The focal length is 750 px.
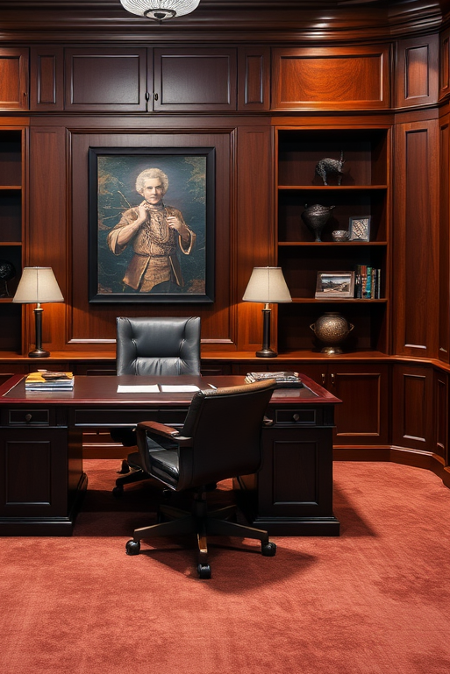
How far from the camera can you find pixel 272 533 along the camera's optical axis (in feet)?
12.8

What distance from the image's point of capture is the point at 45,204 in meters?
5.23

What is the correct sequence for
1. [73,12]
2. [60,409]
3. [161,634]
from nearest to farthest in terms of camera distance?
1. [161,634]
2. [60,409]
3. [73,12]

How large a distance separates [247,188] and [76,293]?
1448 mm

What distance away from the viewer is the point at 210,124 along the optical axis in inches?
208

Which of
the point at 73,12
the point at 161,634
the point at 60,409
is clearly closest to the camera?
the point at 161,634

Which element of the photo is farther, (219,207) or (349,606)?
(219,207)

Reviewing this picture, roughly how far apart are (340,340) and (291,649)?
2.86 meters

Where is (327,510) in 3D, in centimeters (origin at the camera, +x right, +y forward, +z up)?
(52, 397, -88)

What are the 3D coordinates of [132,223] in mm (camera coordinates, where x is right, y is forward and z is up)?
(-668, 5309, 828)

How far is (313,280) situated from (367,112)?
128 centimetres

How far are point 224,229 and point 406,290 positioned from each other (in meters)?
1.35

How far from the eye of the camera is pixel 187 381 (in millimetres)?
4094

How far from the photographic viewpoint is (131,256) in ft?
17.5

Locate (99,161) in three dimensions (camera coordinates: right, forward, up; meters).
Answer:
(-0.90, 5.24, 1.27)

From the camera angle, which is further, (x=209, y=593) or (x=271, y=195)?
(x=271, y=195)

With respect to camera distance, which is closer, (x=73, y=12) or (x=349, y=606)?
(x=349, y=606)

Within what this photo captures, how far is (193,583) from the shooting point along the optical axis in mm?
3344

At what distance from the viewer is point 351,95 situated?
5.30 metres

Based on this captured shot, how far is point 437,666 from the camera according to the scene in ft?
9.00

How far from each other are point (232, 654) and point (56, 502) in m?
1.43

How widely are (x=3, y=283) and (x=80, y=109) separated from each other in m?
1.39

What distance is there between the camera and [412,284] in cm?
530
